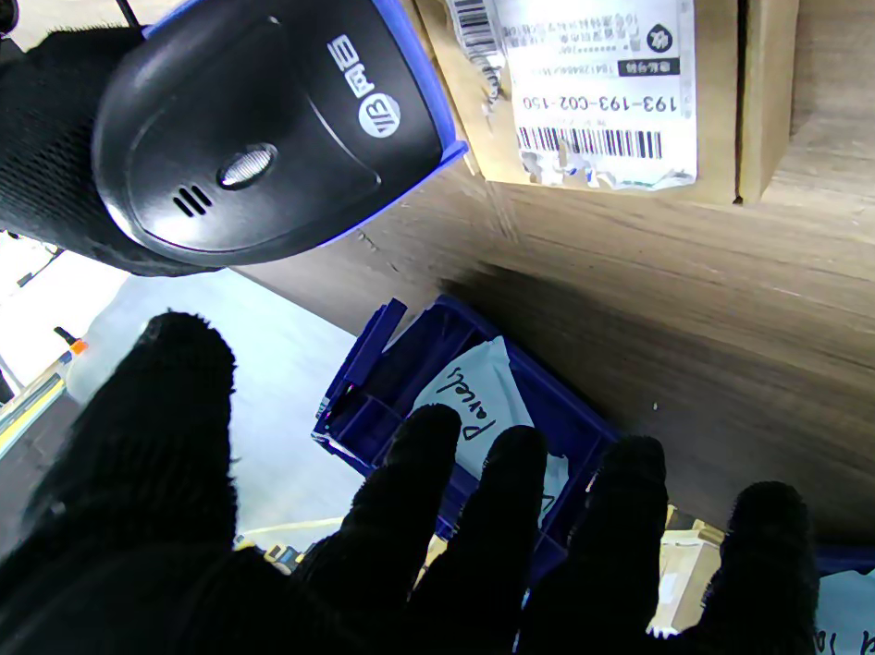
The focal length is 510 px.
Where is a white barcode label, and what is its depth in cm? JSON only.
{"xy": [540, 139], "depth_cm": 17.1}
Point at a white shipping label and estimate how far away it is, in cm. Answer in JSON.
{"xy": [597, 43], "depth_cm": 13.4}
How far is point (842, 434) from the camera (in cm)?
25.8
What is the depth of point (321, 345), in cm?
80.1
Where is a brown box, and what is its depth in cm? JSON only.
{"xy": [745, 18], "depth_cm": 11.6}
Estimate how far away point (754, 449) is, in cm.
31.4
